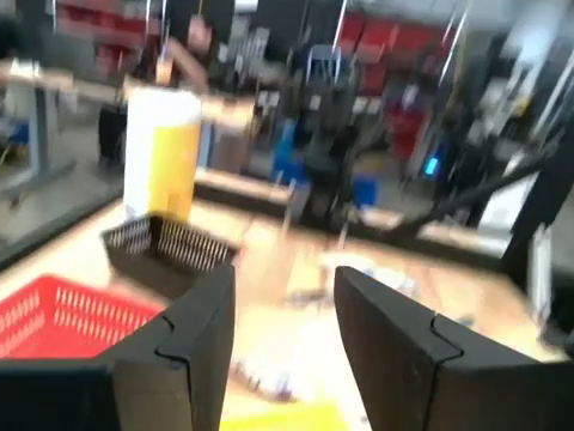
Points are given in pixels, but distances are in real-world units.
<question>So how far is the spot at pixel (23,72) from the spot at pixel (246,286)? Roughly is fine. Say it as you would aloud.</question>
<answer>Two hundred twenty centimetres</answer>
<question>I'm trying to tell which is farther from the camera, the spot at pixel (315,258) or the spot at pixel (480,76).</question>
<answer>The spot at pixel (480,76)</answer>
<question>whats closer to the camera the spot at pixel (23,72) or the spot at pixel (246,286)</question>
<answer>The spot at pixel (246,286)</answer>
